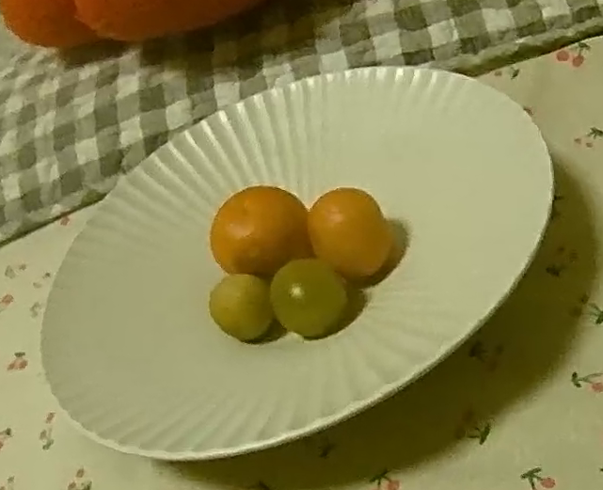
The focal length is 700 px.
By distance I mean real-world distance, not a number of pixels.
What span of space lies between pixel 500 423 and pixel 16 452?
0.217 m

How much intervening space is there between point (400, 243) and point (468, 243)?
40 millimetres

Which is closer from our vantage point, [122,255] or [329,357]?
[329,357]

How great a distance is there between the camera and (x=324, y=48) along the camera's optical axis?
384 mm

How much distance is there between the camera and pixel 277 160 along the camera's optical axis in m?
0.338

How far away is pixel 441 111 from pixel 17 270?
0.276 meters

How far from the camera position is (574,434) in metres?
0.197

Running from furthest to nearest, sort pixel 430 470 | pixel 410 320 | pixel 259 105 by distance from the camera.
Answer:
pixel 259 105
pixel 410 320
pixel 430 470

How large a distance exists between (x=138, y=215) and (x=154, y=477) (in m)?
0.133

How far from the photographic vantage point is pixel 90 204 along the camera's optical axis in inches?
16.47

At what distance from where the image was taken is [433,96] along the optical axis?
12.01 inches

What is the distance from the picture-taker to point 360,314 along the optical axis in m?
0.260

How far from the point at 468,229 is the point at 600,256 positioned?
5.2 cm

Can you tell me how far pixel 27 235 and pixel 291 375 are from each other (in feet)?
0.872

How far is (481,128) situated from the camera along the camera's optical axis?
0.912ft

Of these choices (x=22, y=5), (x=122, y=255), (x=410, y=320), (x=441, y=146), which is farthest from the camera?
(x=22, y=5)

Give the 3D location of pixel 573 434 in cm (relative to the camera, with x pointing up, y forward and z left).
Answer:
(-5.6, 19.7, -8.3)

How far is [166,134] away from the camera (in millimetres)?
400

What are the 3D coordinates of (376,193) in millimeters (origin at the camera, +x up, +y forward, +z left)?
(23, 308, -33)

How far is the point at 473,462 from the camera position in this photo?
0.670ft

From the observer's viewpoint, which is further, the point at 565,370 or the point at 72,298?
the point at 72,298

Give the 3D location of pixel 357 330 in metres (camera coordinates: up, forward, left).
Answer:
(-0.031, 0.249, -0.020)

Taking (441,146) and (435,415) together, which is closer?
(435,415)
